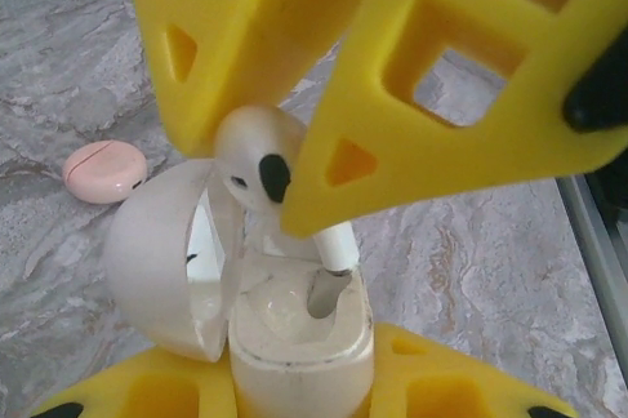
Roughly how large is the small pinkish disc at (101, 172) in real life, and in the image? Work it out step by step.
Physical size ≈ 4.8 cm
Edge pixels: (63, 172), (146, 172)
Size in pixels = 146 - 63 = 83 px
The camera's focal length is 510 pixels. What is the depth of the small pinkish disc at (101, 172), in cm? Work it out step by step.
Distance = focal length × physical size / size in pixels = 510 × 4.8 / 83 = 29.5 cm
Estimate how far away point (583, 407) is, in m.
0.22
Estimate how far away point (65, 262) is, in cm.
27.0
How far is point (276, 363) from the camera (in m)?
0.06
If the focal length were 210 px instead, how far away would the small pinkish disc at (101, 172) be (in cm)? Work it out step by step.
Distance = focal length × physical size / size in pixels = 210 × 4.8 / 83 = 12.1 cm
